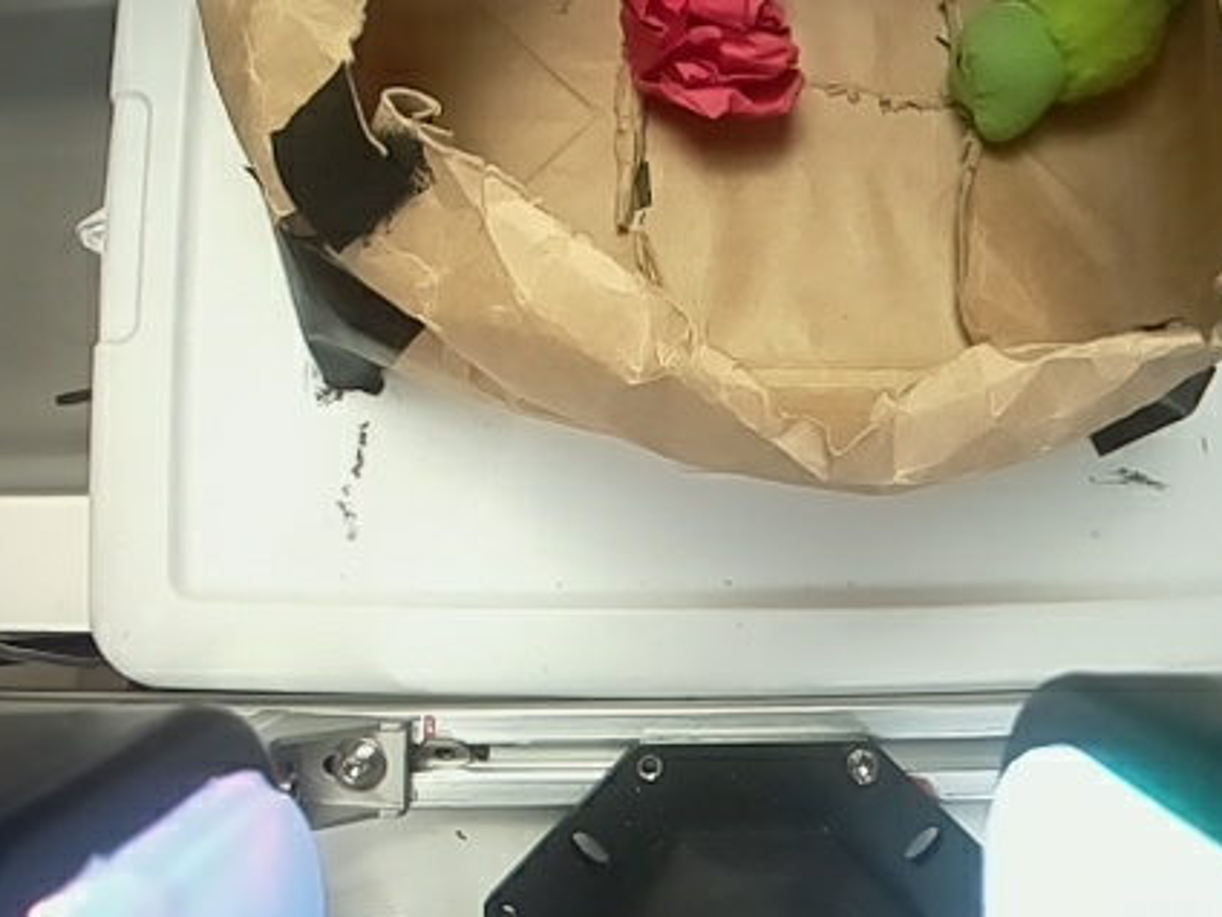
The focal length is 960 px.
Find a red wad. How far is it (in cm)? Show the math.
Location: (713, 27)
Edge pixels: (623, 44), (789, 20)
Size in pixels = √((789 − 623)² + (44 − 20)²) = 168 px
Real size ≈ 4.9 cm
Distance = focal length × real size ÷ size in pixels = 960 × 4.9 ÷ 168 = 28.0 cm
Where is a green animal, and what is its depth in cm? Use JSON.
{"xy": [1064, 21], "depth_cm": 26.7}
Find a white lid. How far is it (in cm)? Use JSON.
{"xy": [693, 560], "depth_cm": 28.3}
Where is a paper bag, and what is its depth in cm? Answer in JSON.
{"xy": [609, 341], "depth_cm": 17.3}
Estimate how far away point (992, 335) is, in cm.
28.5
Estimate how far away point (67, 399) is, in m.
0.302
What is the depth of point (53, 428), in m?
0.302
